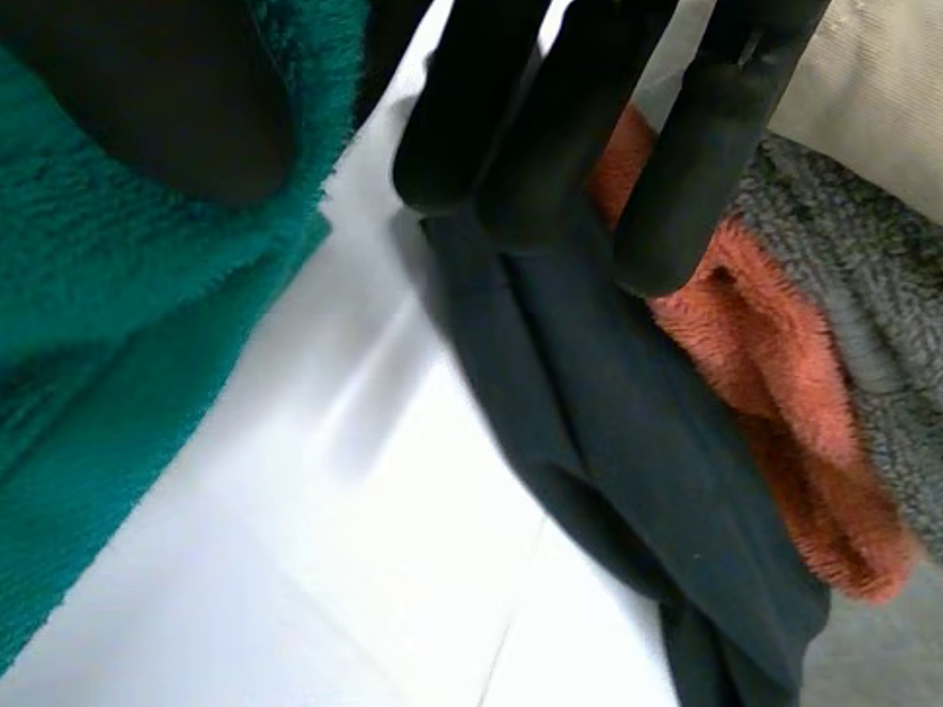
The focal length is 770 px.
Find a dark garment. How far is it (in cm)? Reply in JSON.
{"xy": [610, 427], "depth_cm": 21.3}
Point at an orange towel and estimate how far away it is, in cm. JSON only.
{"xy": [753, 335], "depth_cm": 20.4}
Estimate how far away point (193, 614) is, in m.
0.145
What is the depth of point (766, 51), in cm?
11.6
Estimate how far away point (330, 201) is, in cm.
22.2
